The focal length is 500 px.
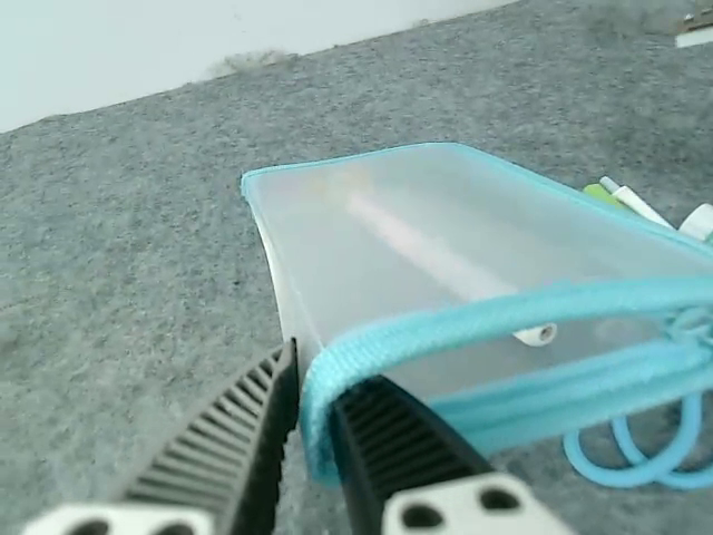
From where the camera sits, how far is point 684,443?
0.184 m

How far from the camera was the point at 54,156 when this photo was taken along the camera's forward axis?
14.22 inches

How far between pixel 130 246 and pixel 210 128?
118 mm

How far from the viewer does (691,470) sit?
17.8 centimetres

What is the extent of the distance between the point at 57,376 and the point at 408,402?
0.651 ft

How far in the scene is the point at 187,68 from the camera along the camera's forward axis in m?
0.404

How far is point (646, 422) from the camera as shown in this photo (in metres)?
0.191

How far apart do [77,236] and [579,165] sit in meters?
0.299

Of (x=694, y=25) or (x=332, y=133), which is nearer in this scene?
(x=694, y=25)

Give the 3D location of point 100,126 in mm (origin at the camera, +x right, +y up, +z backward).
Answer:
(-193, 108, -384)

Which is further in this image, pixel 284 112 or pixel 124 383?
pixel 284 112

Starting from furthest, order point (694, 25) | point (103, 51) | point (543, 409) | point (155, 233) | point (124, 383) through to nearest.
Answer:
point (103, 51)
point (155, 233)
point (124, 383)
point (694, 25)
point (543, 409)

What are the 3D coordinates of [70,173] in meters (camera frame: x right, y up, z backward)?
(-0.194, 0.065, -0.345)

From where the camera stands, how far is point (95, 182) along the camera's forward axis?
33.6cm

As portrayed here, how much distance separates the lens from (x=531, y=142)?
0.312m

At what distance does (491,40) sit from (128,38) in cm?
28.0

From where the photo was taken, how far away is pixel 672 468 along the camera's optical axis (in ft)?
0.587

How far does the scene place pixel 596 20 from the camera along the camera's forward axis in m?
0.402

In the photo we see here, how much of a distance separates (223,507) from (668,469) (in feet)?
0.559

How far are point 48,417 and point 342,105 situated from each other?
10.43 inches

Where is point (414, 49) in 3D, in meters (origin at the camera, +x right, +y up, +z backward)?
(0.049, 0.177, -0.409)

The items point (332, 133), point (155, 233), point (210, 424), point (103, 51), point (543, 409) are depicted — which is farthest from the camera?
point (103, 51)

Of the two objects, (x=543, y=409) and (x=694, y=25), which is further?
(x=694, y=25)
